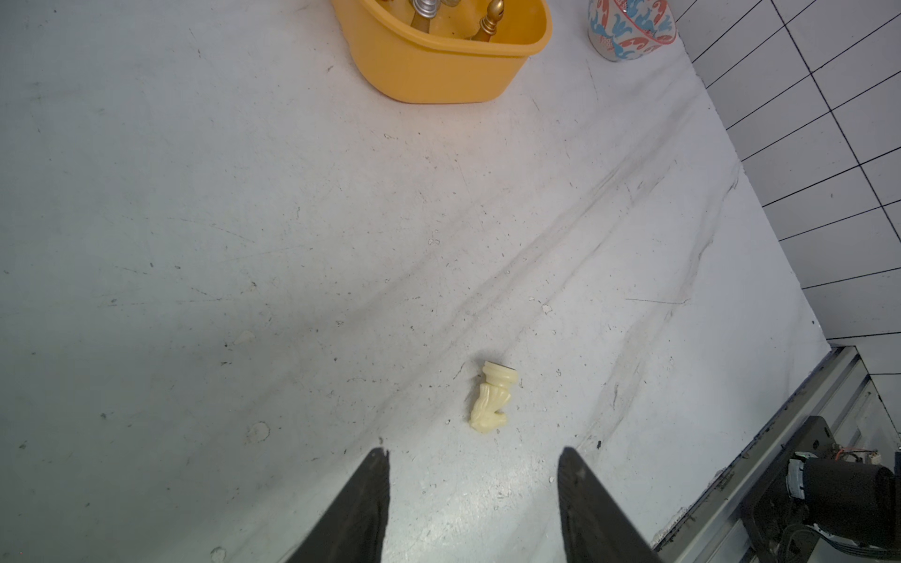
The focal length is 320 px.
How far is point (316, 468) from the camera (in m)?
0.167
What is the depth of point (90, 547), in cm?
12.9
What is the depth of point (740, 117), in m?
0.532
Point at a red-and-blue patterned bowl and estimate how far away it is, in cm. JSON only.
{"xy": [629, 29], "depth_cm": 34.8}
